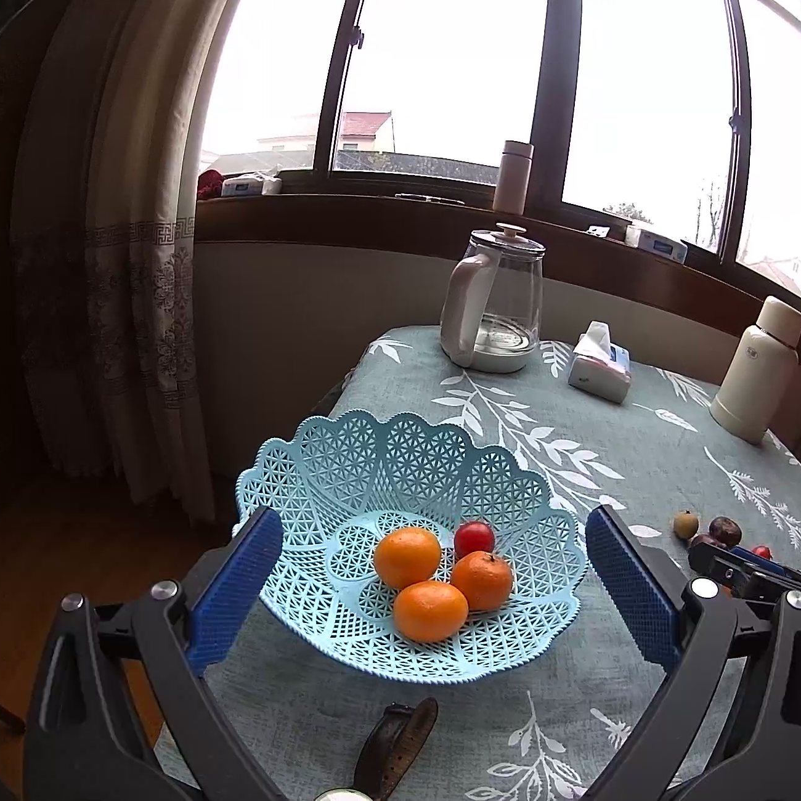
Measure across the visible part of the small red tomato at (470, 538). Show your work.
Real size ≈ 2.9 cm
Endpoints: (453, 542), (494, 533)
Apparent size = sqrt((494 - 453)^2 + (542 - 533)^2) = 42 px
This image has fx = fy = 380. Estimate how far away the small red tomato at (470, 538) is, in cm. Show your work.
Depth = focal length * real size / apparent size = 380 * 2.9 / 42 = 26.2 cm
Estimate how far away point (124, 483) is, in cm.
103.0
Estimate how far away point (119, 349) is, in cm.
74.1
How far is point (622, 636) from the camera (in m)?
0.21
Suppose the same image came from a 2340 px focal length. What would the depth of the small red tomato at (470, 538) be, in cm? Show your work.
Depth = focal length * real size / apparent size = 2340 * 2.9 / 42 = 161.6 cm
